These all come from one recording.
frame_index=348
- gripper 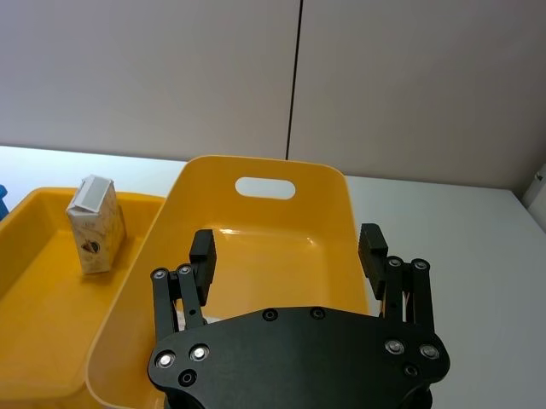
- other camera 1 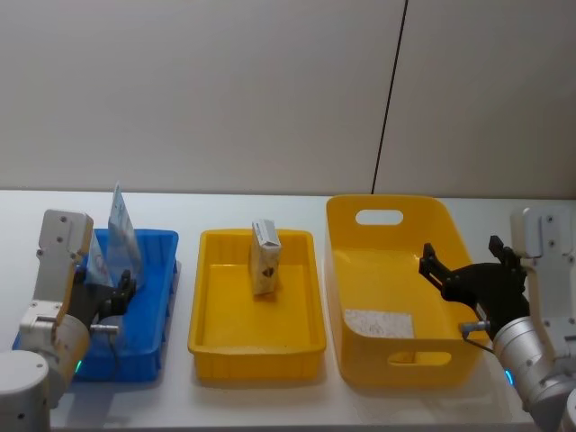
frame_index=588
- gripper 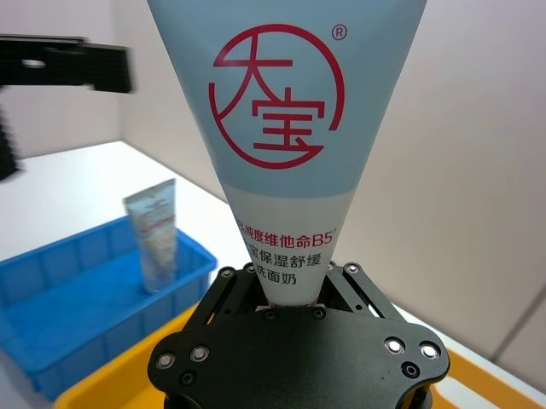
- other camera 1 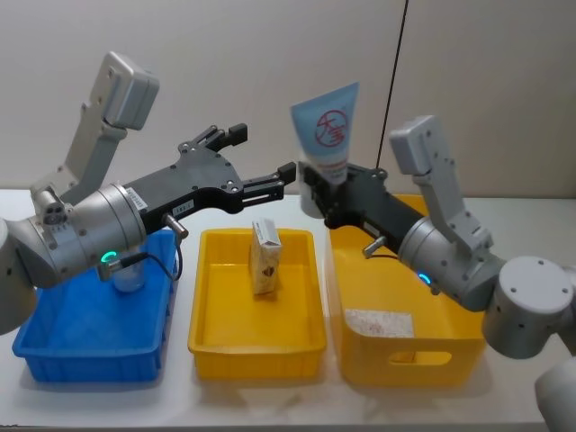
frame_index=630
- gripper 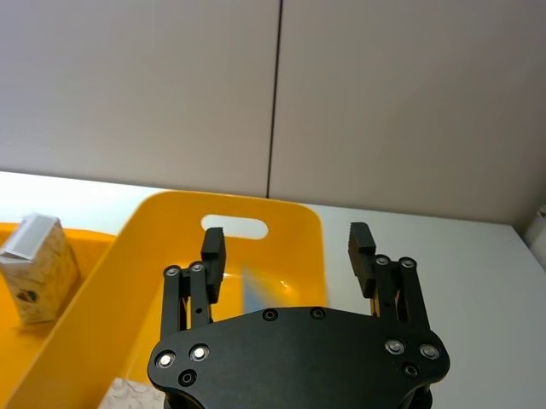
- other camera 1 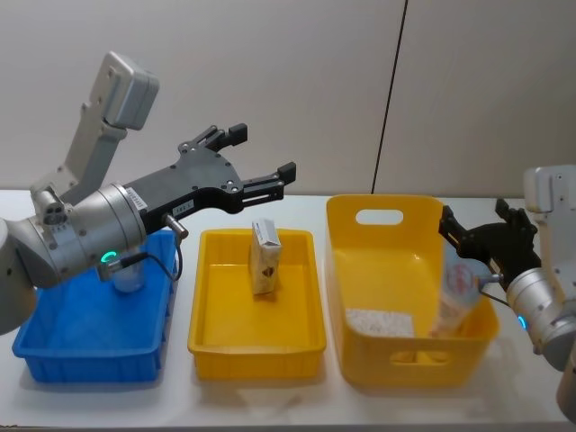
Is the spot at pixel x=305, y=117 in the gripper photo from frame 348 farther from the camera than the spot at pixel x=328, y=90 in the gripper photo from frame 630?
yes
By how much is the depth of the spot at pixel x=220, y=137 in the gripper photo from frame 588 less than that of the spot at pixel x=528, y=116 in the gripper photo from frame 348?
388 mm
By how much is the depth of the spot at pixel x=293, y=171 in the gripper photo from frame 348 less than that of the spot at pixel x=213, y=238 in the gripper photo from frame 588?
202 mm
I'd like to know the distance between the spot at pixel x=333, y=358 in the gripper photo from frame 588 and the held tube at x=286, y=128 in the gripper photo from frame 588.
71 mm
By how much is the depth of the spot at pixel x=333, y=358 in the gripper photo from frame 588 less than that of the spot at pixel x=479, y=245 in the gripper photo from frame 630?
379 mm
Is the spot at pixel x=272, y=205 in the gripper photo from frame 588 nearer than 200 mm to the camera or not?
yes
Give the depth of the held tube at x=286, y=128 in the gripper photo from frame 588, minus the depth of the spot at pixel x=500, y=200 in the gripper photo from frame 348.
-463 mm
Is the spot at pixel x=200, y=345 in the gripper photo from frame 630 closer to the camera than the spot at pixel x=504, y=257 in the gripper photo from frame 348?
yes
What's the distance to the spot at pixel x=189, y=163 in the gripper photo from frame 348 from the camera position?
403 mm
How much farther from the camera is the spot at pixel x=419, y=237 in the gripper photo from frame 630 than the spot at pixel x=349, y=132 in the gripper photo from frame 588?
400 mm
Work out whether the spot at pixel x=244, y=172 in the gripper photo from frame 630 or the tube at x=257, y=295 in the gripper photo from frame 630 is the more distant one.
the spot at pixel x=244, y=172 in the gripper photo from frame 630
